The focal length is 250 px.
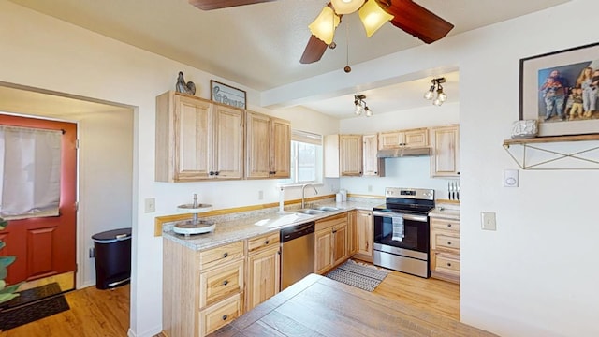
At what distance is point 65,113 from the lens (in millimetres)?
2945

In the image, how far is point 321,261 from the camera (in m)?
3.25

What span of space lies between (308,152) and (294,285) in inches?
120

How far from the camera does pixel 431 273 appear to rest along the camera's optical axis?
337 cm

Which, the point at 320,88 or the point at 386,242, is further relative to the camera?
the point at 386,242

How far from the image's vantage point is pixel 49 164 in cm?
288

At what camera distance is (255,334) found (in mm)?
994

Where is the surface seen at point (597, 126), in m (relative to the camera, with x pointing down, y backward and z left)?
(-0.23, -1.38, -1.64)

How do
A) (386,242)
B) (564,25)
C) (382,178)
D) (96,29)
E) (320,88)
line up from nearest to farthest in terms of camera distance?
(564,25) → (96,29) → (320,88) → (386,242) → (382,178)

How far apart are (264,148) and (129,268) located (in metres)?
2.32

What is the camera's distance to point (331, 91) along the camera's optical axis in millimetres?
2518

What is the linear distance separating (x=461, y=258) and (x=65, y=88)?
3050 millimetres

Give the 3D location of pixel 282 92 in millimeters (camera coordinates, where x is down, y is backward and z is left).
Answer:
(-904, -2969, 205)

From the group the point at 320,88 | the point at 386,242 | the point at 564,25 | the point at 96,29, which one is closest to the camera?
the point at 564,25

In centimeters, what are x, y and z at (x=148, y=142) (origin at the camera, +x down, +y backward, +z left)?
(-22, -217, 131)

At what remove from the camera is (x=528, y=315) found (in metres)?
1.58

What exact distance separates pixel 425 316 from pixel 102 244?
3.39m

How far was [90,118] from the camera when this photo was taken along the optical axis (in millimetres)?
3100

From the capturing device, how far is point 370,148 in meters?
4.22

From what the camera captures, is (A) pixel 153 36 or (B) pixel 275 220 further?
(B) pixel 275 220

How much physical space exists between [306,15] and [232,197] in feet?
6.51

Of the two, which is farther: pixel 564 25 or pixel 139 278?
pixel 139 278

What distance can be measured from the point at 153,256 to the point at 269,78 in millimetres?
2054
